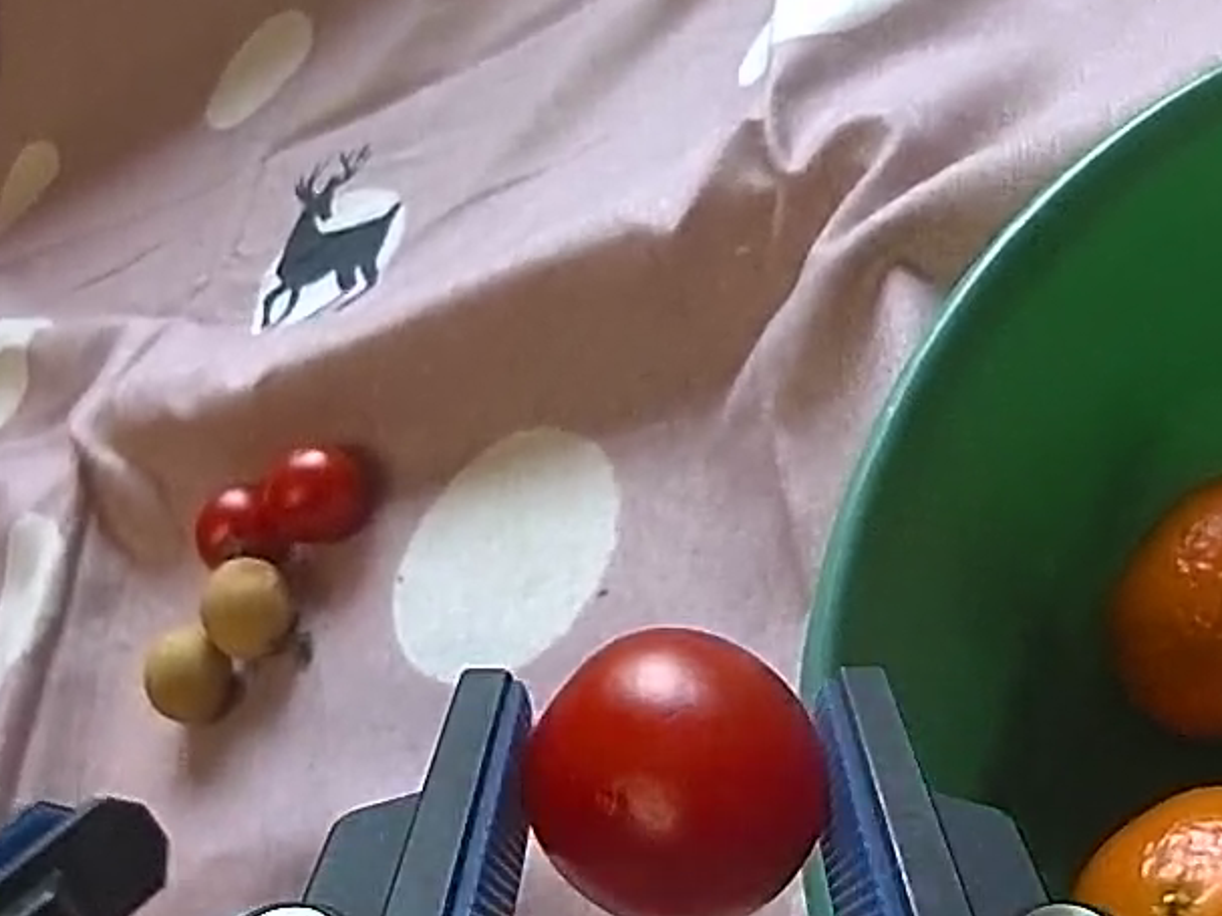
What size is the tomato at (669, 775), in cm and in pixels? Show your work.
Real size: about 2.8 cm
Edges: (561, 684), (792, 879)
Size in pixels = sqrt((792 - 561)^2 + (879 - 684)^2) = 302 px
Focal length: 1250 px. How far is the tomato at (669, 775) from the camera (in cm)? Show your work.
Distance from the camera = focal length * real size / size in pixels = 1250 * 2.8 / 302 = 11.6 cm
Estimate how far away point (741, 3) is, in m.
0.390
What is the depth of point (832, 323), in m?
0.253
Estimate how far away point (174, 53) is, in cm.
59.3
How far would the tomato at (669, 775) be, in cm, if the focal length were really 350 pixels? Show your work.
Distance from the camera = focal length * real size / size in pixels = 350 * 2.8 / 302 = 3.2 cm
